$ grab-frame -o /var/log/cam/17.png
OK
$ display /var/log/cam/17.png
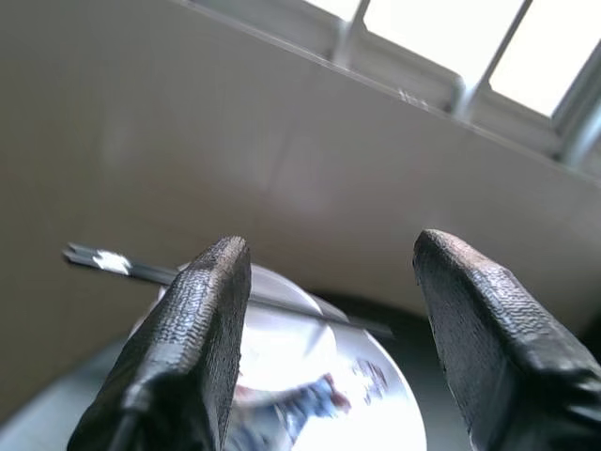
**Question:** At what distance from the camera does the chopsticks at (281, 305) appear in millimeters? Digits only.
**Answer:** 304

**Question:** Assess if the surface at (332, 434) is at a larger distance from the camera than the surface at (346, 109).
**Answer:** No.

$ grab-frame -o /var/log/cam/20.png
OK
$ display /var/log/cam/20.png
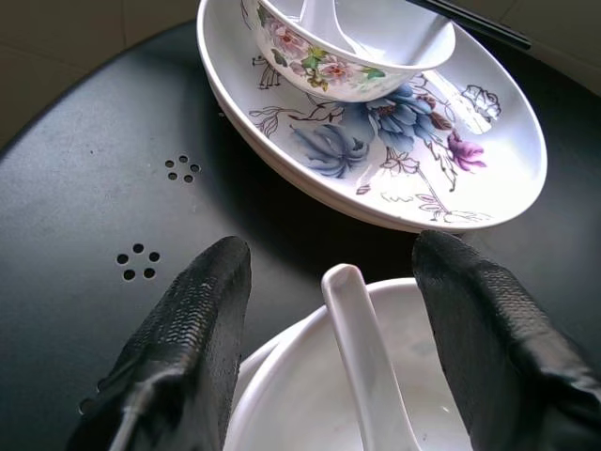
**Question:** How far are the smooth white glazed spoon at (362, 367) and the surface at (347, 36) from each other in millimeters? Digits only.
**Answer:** 210

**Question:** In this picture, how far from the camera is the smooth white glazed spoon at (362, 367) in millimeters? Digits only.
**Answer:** 108

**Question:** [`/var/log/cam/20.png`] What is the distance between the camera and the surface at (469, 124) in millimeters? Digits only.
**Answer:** 266

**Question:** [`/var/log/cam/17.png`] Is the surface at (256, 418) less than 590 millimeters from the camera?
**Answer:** Yes.

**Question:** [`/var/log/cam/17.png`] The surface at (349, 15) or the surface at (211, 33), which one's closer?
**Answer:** surface at (211, 33)

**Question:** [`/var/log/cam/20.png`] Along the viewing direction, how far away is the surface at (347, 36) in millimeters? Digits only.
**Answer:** 242

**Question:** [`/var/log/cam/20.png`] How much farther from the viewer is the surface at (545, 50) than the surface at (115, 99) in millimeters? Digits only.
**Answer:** 227

